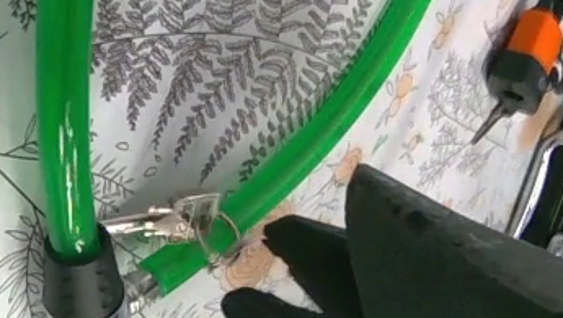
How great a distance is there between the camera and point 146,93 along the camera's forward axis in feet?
0.616

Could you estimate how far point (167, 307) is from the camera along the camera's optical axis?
0.794 feet

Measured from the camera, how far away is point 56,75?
5.58 inches

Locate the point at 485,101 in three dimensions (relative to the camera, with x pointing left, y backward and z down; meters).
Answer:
(-0.108, -0.411, -0.033)

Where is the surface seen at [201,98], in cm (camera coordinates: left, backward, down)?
(2.4, -20.8, -1.8)

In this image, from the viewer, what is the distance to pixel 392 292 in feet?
0.412

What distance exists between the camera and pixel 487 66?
0.387m

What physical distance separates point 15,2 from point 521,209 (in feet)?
1.536

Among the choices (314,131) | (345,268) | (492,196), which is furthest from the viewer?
(492,196)

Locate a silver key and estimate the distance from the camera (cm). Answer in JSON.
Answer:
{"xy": [178, 224], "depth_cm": 21.9}

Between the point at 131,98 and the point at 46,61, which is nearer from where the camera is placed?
the point at 46,61

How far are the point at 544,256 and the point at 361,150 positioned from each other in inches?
8.14

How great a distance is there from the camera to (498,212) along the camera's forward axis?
523 mm

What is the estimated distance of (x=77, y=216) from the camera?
161mm

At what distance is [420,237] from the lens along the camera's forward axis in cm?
11.3

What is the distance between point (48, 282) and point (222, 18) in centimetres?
8.8

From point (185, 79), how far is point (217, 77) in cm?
1.5

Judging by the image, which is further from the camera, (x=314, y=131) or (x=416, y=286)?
(x=314, y=131)
